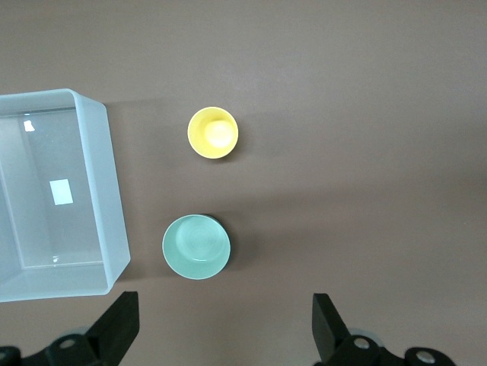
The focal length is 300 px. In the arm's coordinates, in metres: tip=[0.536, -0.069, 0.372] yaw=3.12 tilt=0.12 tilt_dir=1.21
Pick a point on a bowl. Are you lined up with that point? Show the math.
Bowl: pixel (195, 242)
Going straight down, the gripper lands at: (248, 179)
Gap right in the picture: about -0.102 m
Gap up in the picture: about -0.120 m
Picture right, in the arm's axes = (cos(yaw), sin(yaw)) = (cos(3.12), sin(3.12)) = (-1.000, 0.022)
Picture up, in the arm's axes = (-sin(yaw), cos(yaw)) = (-0.022, -1.000)
Move = gap right * picture right + gap up * picture up = -0.102 * (-1.000, 0.022) + (-0.120) * (-0.022, -1.000) = (0.105, 0.118) m
New position = tip + move = (0.536, -0.069) + (0.105, 0.118) = (0.641, 0.049) m
Length of the move = sqrt(0.105^2 + 0.118^2) = 0.158 m
Lined up (within 0.02 m)? 0.158 >= 0.02, so no
